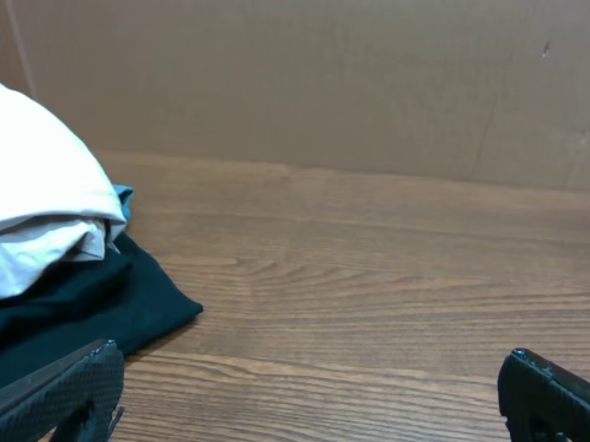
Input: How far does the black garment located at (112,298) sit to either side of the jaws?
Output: 14.9cm left.
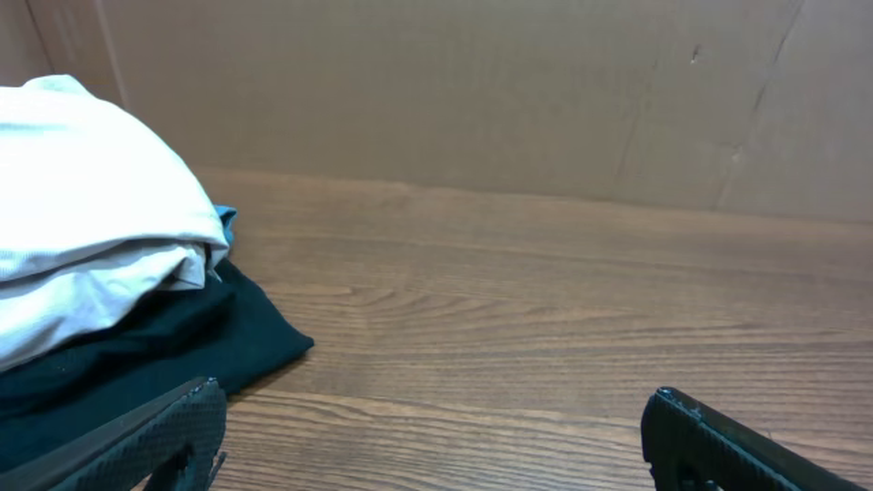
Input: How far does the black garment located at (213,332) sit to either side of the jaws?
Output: 14.9cm left.
